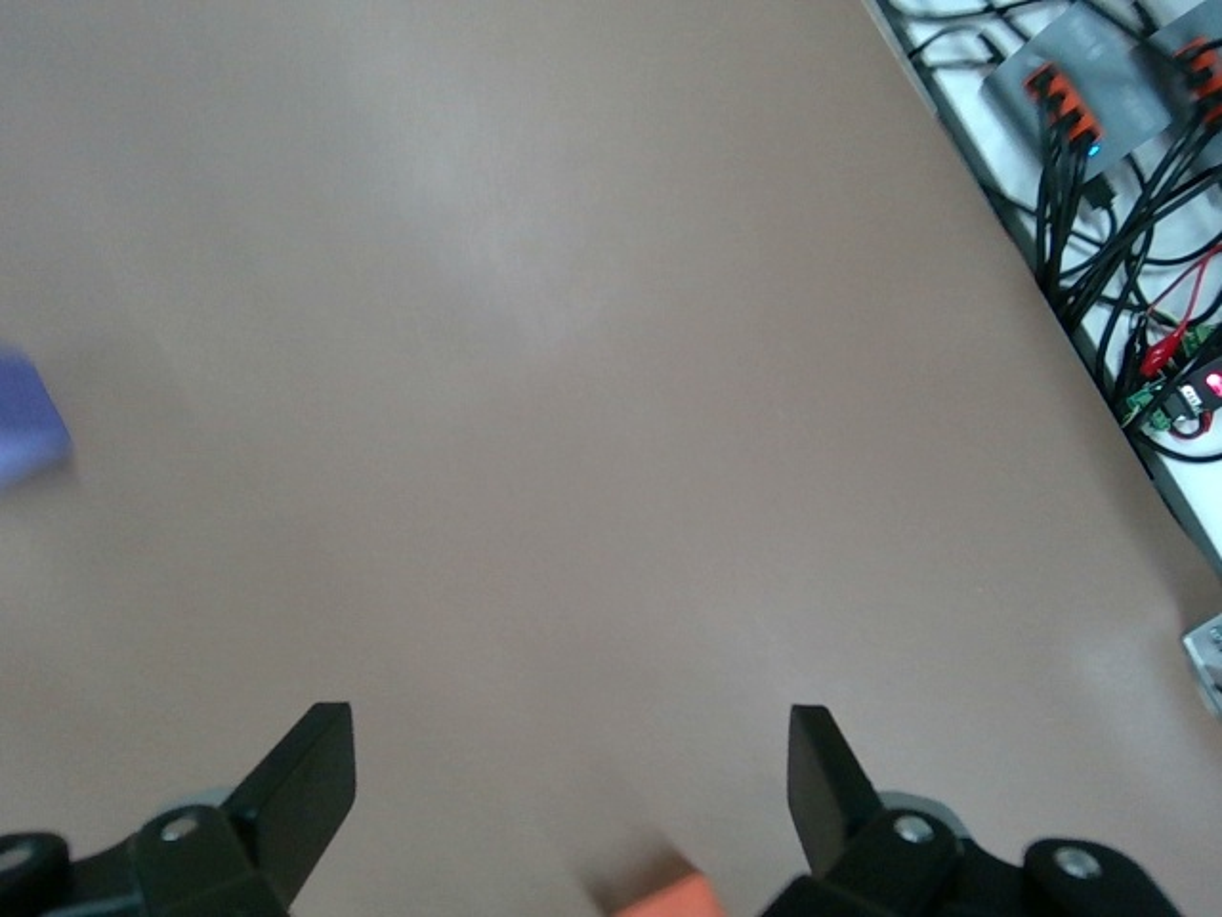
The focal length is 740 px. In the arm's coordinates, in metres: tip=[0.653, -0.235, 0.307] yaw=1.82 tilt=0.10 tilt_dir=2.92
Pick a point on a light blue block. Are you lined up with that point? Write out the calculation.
Light blue block: pixel (35, 440)
Spot straight below the gripper: (579, 566)
Offset right in the picture ≈ -0.324 m
Offset up in the picture ≈ 0.086 m
Picture right, in the arm's axes = (cos(yaw), sin(yaw)) = (cos(1.82), sin(1.82)) = (-0.247, 0.969)
Picture up, in the arm's axes = (-sin(yaw), cos(yaw)) = (-0.969, -0.247)
Move = offset right · picture right + offset up · picture up = -0.324 · (-0.247, 0.969) + 0.086 · (-0.969, -0.247) = (-0.003, -0.335) m
Goal = tip + move = (0.653, -0.235) + (-0.003, -0.335) = (0.650, -0.570) m
Length of the move = √((-0.003)² + (-0.335)²) = 0.335 m
Lined up (within 0.02 m)? 0.335 ≥ 0.02, so no
